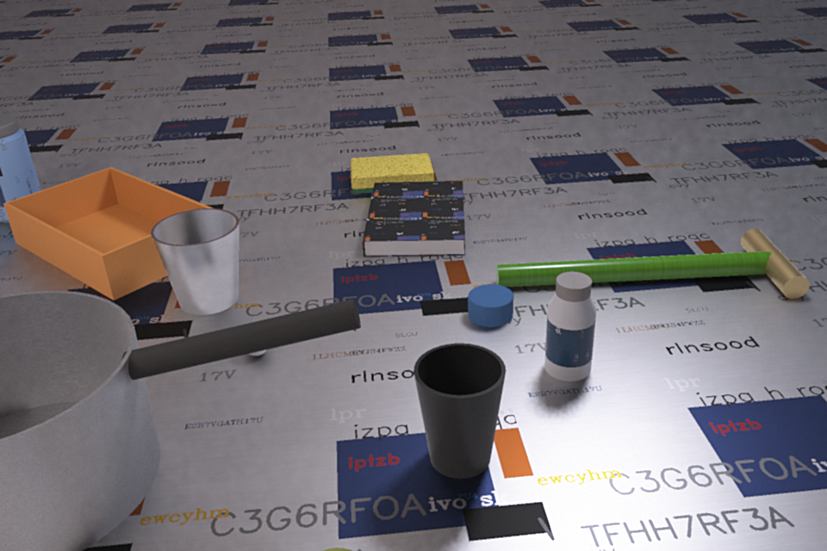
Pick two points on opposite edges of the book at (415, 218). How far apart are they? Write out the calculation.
Actual size ≈ 11.8 cm
Edge pixels: (367, 219), (464, 218)
Size in the image = √((464 - 367)² + (219 - 218)²) = 97 px
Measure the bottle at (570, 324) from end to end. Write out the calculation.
Actual size ≈ 9.9 cm
Edge pixels: (567, 381), (574, 272)
Size in the image = √((574 - 567)² + (381 - 272)²) = 109 px
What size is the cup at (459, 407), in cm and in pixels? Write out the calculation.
Actual size ≈ 10.3 cm
Edge pixels: (459, 343), (459, 478)
Size in the image = 478 - 343 = 135 px
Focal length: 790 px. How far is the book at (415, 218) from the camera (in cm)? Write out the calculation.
Distance = focal length · actual size / size in the image = 790 · 11.8 / 97 = 96.1 cm
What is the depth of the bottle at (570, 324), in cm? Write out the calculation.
Distance = focal length · actual size / size in the image = 790 · 9.9 / 109 = 71.8 cm
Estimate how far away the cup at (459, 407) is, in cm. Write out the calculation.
Distance = focal length · actual size / size in the image = 790 · 10.3 / 135 = 60.3 cm
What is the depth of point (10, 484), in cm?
50.7
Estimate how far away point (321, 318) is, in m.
0.559
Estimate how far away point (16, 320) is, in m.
0.659
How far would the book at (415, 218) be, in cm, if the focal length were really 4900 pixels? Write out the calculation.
Distance = focal length · actual size / size in the image = 4900 · 11.8 / 97 = 596.1 cm
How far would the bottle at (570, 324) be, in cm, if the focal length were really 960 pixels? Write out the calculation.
Distance = focal length · actual size / size in the image = 960 · 9.9 / 109 = 87.2 cm
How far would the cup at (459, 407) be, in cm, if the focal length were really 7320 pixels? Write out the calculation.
Distance = focal length · actual size / size in the image = 7320 · 10.3 / 135 = 558.5 cm
